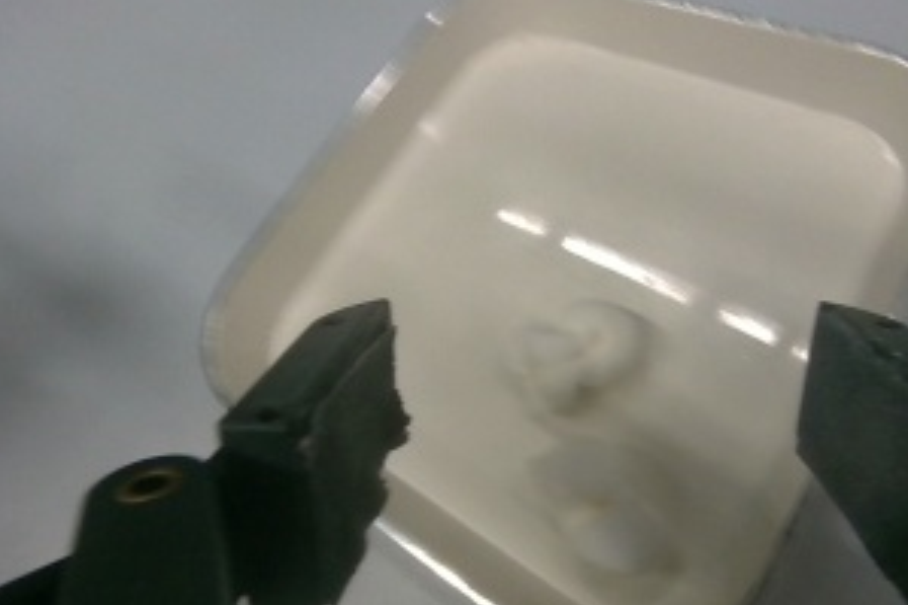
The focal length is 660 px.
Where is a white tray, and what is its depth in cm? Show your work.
Pixel: (660, 159)
Edge pixels: (426, 564), (703, 9)
Apparent size = √((703 − 426)² + (564 − 9)²) = 620 px
True size ≈ 16.0 cm
Depth = focal length × true size ÷ apparent size = 660 × 16.0 ÷ 620 = 17.0 cm
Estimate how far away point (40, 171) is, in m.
0.269
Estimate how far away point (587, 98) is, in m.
0.199
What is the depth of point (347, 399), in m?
0.079
